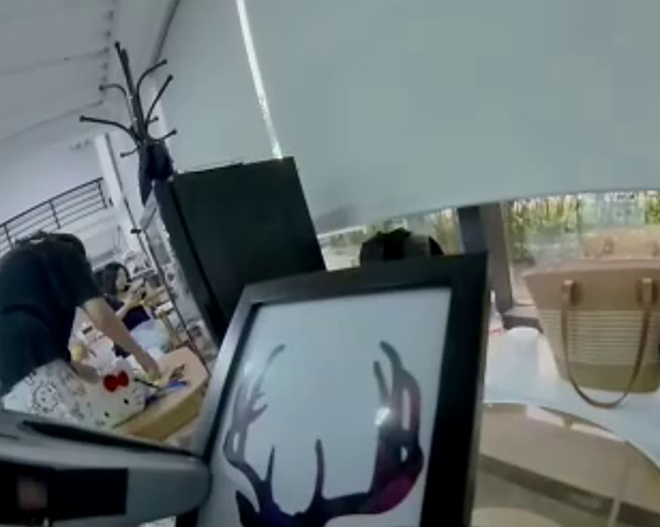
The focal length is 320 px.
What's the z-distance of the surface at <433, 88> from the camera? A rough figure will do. 79 centimeters or so.
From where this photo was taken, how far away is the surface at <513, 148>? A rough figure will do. The depth is 66 centimeters.
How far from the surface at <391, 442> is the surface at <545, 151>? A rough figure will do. Approximately 72 centimeters.
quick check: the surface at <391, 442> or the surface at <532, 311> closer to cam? The surface at <391, 442>, it seems.
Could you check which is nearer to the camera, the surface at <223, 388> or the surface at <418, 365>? It looks like the surface at <418, 365> is nearer.
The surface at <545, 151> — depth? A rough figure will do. Looks like 60 centimeters.
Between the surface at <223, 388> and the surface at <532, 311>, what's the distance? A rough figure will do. roughly 92 centimeters
